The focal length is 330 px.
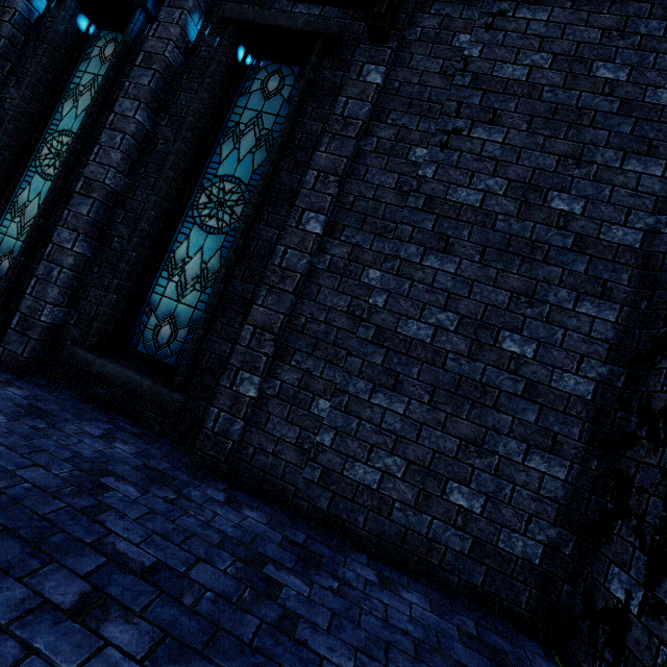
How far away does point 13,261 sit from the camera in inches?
200

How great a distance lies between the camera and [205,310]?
4000mm

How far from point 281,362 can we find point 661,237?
3.92m

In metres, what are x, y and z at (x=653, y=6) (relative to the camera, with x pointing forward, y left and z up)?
(3.56, -3.42, 3.49)

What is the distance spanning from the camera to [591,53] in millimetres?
3598

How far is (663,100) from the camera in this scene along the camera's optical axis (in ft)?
11.1

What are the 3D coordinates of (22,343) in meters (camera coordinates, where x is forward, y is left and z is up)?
(4.20, 3.91, -0.12)

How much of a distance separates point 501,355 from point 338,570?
242cm

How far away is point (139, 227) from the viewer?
14.3ft

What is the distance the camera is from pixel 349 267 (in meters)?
3.69

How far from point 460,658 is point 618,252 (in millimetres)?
3684

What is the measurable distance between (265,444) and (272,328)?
1.24 metres

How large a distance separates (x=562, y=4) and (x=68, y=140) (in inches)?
274

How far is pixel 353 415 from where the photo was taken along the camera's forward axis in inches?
135

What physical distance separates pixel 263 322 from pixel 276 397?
83cm

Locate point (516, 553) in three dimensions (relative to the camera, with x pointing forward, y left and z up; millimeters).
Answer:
(3010, -1651, -1989)

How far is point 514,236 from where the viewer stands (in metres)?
3.44

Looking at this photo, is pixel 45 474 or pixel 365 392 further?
pixel 365 392

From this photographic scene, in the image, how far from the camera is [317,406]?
11.5 ft

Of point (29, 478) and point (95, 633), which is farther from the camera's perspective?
point (29, 478)

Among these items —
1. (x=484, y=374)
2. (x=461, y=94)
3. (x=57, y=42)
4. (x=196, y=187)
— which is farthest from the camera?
(x=57, y=42)

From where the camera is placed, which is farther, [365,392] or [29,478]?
[365,392]

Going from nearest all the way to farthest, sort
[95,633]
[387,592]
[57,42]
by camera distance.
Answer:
[95,633], [387,592], [57,42]
